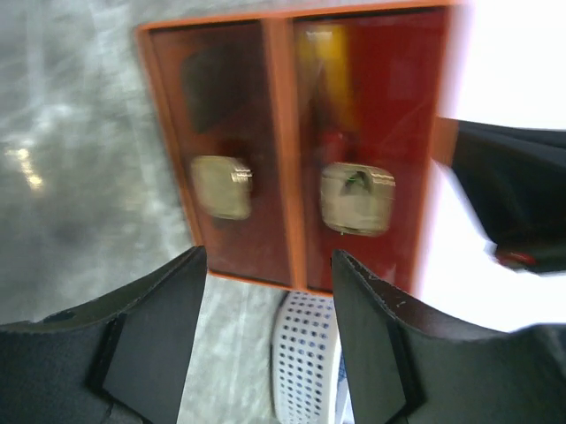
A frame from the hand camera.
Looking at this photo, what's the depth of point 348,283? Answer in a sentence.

From the viewpoint of this photo, point 348,283 is 11.3 cm away.

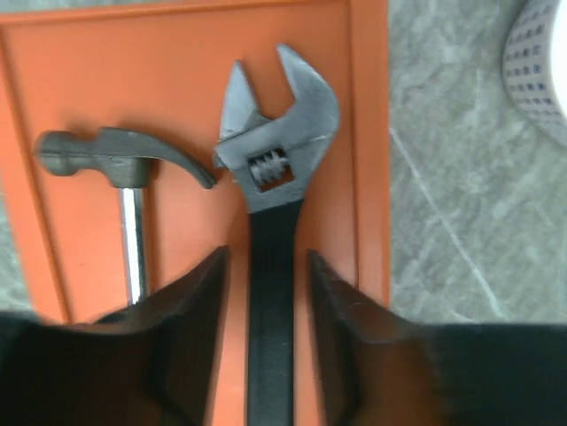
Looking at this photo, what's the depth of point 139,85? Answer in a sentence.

From the viewpoint of this photo, point 139,85 is 13.5 cm away.

